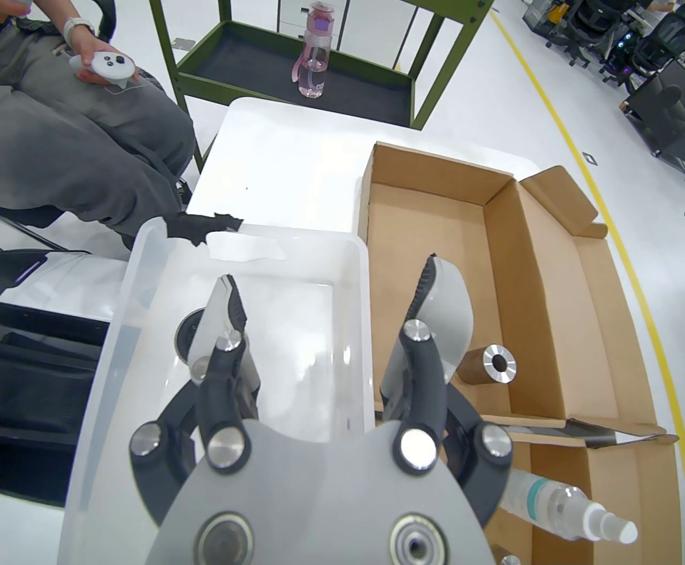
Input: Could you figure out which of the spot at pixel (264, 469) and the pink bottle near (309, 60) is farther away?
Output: The pink bottle near (309, 60) sits farther back.
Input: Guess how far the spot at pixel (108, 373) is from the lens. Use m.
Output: Roughly 0.173 m from the viewpoint.
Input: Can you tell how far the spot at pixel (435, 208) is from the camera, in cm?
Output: Estimated at 39.6 cm.
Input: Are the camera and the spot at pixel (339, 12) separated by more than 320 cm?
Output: No.
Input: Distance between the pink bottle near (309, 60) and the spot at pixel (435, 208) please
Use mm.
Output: It comes to 609 mm.
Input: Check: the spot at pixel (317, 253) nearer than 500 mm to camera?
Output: Yes.
